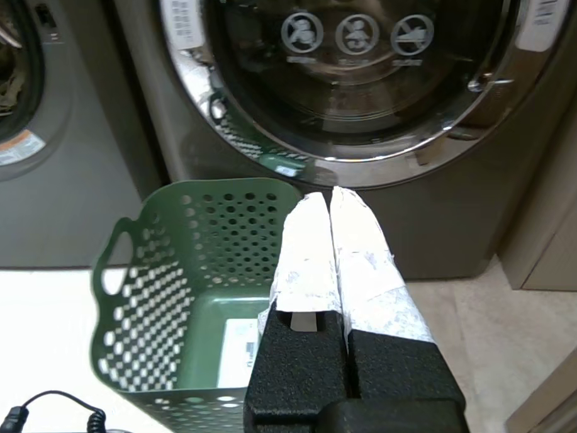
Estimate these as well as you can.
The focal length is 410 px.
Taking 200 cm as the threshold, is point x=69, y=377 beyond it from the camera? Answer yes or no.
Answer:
No
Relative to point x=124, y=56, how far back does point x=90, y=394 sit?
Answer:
It's 12.7 cm farther away.
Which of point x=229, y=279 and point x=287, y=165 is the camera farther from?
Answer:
Point x=229, y=279, it's more distant.
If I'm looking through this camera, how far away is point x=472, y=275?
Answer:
89.7 cm.
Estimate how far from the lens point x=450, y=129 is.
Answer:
Estimated at 61.9 cm.
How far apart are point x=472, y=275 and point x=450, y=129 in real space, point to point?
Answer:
Around 41.6 cm, point to point.
